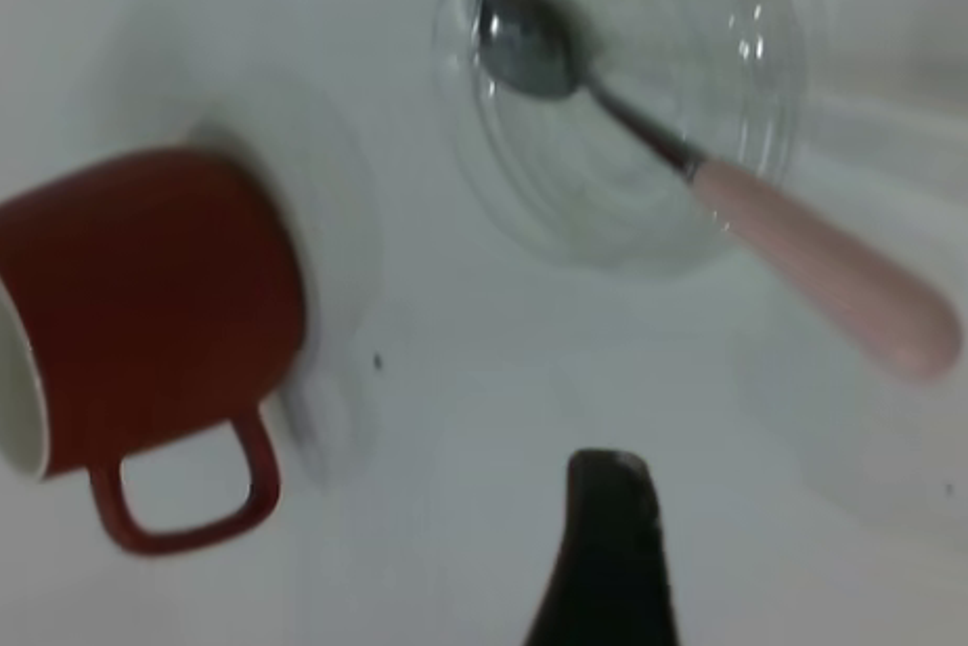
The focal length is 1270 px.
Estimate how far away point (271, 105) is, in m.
0.385
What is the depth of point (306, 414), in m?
0.420
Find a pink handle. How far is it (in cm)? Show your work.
Location: (902, 319)
Opposite edges: (805, 295), (848, 235)
Size in the image = sqrt((848 - 805)**2 + (295 - 235)**2) = 74 px
Actual size ~ 1.1 cm
Depth = focal length * actual size / size in the image = 1270 * 1.1 / 74 = 18.9 cm
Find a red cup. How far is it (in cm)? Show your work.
Location: (124, 303)
Opposite edges: (75, 173), (214, 542)
Size in the image = sqrt((214 - 75)**2 + (542 - 173)**2) = 394 px
Actual size ~ 12.1 cm
Depth = focal length * actual size / size in the image = 1270 * 12.1 / 394 = 39.0 cm
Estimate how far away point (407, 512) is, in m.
0.387
